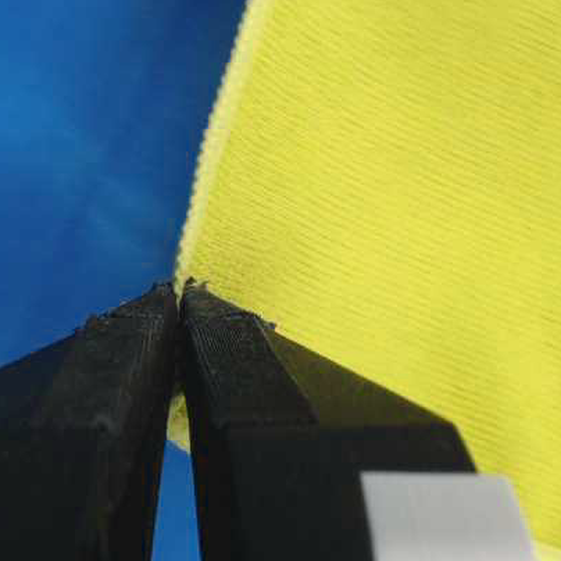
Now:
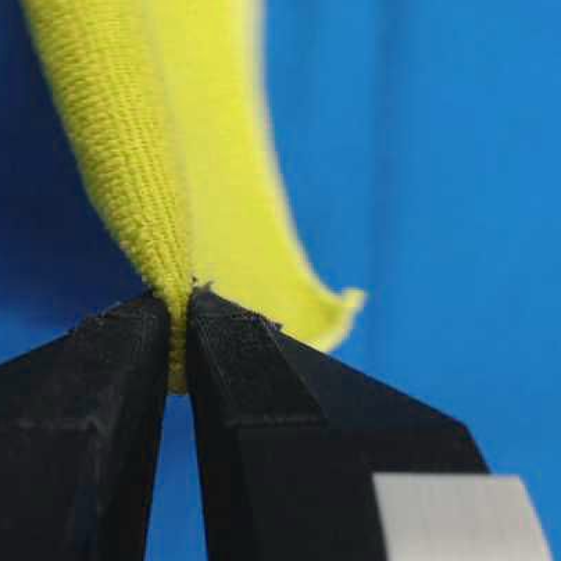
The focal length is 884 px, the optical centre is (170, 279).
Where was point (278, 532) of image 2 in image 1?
on the gripper
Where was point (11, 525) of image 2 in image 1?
on the gripper
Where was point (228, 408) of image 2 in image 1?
on the gripper
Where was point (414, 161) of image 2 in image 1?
out of view
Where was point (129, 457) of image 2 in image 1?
on the gripper
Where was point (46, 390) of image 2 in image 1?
on the gripper
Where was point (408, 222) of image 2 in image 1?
out of view
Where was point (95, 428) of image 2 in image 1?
on the gripper
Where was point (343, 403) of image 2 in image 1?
on the gripper
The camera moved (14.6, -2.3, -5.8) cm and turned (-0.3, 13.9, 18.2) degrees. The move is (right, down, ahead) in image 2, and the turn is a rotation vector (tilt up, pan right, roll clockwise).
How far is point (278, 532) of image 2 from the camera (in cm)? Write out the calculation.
In image 1: it moves with the camera, so can't triangulate
Depth ~ 7.7 cm
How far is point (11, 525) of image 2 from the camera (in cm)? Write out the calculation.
In image 1: it moves with the camera, so can't triangulate
Depth ~ 7.4 cm
